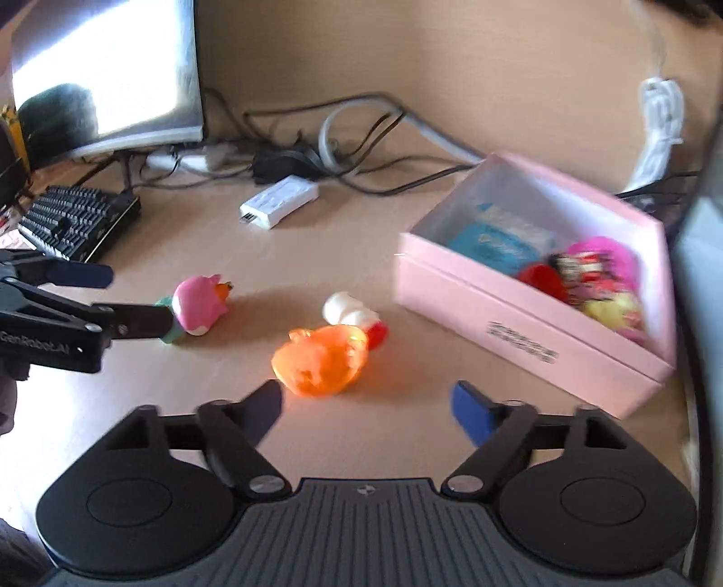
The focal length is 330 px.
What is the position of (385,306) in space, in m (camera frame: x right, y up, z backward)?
(0.012, 0.004, -0.263)

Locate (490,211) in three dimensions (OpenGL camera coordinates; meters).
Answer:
(0.103, 0.085, -0.269)

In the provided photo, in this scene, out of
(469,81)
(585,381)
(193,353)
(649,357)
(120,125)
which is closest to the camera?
(649,357)

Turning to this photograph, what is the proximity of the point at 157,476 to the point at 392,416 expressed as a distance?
16.9 centimetres

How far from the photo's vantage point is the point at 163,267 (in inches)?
11.97

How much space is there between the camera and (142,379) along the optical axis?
0.731 ft

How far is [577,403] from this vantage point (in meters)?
0.20

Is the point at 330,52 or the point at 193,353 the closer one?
the point at 193,353

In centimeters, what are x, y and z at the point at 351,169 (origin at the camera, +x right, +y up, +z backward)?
(-2.2, 17.2, -38.5)

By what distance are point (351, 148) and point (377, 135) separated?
42 mm

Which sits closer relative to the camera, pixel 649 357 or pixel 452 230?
pixel 649 357

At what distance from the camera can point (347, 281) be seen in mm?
281

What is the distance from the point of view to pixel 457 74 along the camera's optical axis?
28.6cm

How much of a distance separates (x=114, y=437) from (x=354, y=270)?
0.24 metres

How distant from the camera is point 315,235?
0.32m

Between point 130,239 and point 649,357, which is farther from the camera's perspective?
point 130,239

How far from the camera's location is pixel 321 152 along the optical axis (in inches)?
13.24

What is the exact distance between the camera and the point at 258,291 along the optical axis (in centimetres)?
27.8

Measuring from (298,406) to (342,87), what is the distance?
36.1cm

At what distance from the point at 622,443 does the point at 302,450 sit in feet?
0.58

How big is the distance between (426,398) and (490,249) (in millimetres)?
118

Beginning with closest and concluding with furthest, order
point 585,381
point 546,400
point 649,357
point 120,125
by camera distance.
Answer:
point 649,357 < point 585,381 < point 546,400 < point 120,125

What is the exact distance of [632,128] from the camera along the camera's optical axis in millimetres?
234
